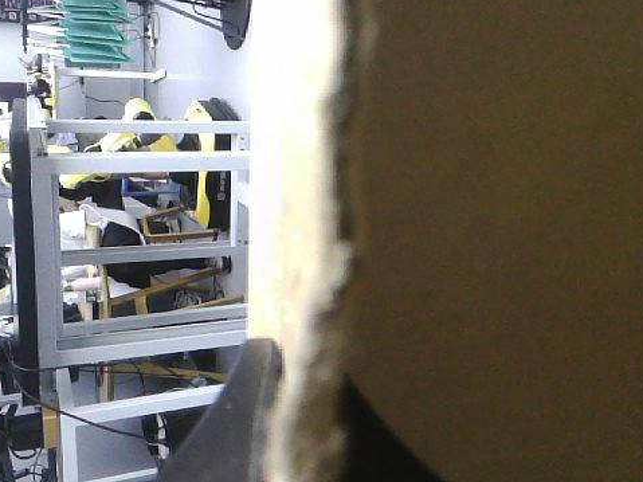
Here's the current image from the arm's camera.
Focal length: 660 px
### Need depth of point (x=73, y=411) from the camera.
189.0 centimetres

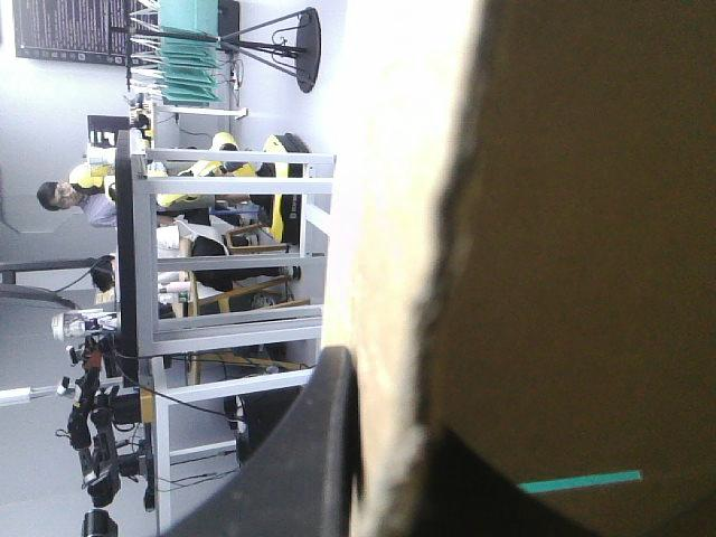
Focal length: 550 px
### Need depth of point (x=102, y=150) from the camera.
239.0 centimetres

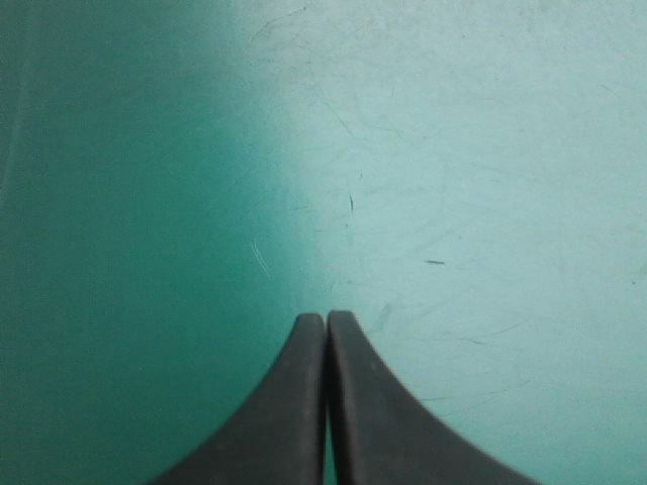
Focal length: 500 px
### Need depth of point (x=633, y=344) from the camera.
22.9 centimetres

